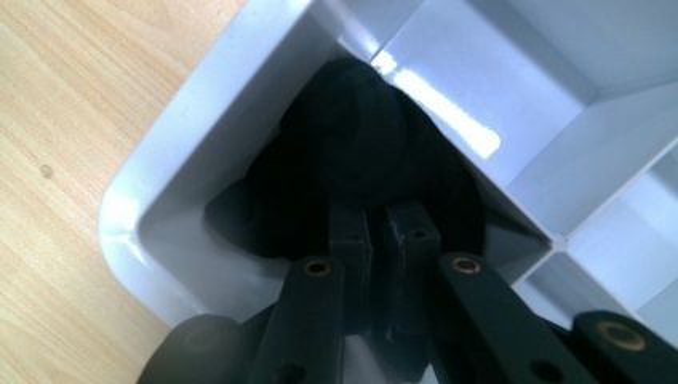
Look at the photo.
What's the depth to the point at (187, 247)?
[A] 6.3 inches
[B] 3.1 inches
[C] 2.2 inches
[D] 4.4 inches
B
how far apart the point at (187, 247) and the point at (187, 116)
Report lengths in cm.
3.2 centimeters
